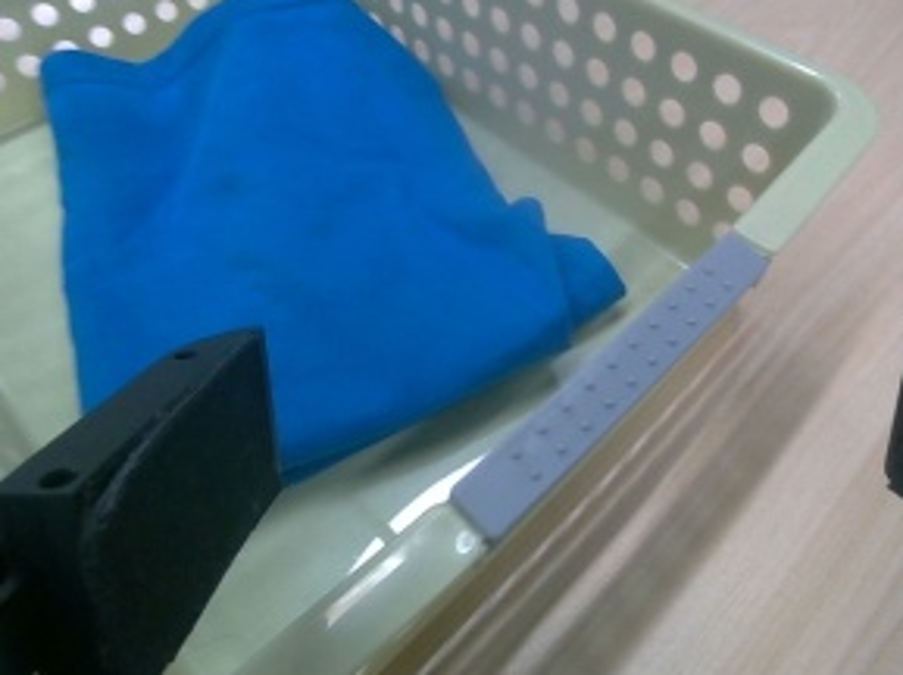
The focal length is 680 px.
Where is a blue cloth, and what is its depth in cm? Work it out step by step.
Pixel: (285, 204)
Endpoints: (69, 318), (456, 128)
Size in pixels = sqrt((456 - 69)^2 + (318 - 128)^2) = 431 px
Real size ≈ 14.7 cm
Depth = focal length * real size / size in pixels = 680 * 14.7 / 431 = 23.2 cm
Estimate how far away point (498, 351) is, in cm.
19.4
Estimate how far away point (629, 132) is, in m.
0.226
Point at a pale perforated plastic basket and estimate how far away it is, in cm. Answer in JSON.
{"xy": [679, 139], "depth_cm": 21.2}
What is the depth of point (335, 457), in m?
0.187
